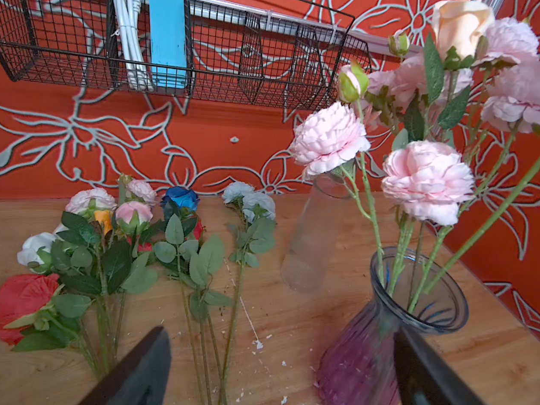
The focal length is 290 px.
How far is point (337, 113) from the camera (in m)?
0.253
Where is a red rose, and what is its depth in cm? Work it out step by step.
Pixel: (25, 293)
Endpoints: (1, 286), (35, 311)
Span in the image = √((35 - 1)² + (311 - 286)²) = 42 px
True span ≈ 5.2 cm
Distance = focal length × true span / span in the image = 290 × 5.2 / 42 = 35.9 cm
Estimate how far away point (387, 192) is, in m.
0.265
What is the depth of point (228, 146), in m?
0.699
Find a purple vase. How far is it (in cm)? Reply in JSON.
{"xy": [357, 370], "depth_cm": 34.4}
